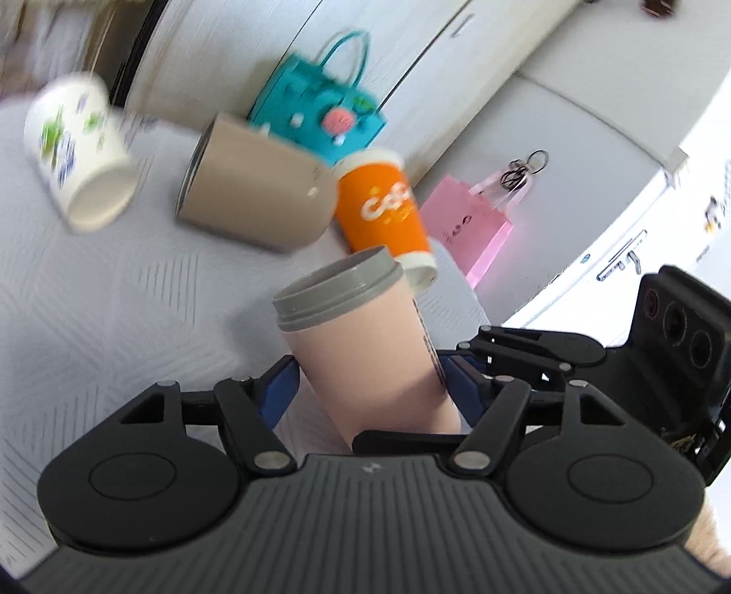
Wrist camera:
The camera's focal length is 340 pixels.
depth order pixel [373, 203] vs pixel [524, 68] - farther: pixel [524, 68]
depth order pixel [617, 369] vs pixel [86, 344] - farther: pixel [617, 369]
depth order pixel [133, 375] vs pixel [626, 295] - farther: pixel [626, 295]
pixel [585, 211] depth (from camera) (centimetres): 76.7
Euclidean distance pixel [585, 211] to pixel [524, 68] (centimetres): 64.1
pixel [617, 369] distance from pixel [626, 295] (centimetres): 101.7
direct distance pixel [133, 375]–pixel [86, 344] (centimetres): 2.8
